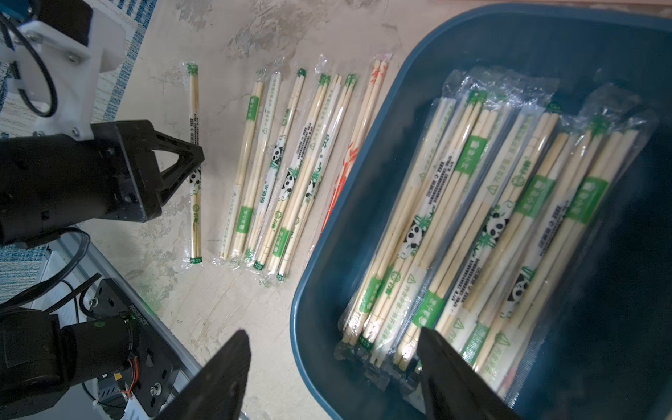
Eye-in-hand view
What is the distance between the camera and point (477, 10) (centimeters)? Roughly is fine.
The depth is 14 centimeters.
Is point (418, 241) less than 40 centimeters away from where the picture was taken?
yes
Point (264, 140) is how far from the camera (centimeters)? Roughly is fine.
Approximately 28 centimeters.
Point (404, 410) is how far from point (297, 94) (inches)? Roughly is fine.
11 inches or so.
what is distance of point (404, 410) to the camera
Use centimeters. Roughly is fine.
Depth: 17 centimeters.
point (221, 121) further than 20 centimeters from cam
yes
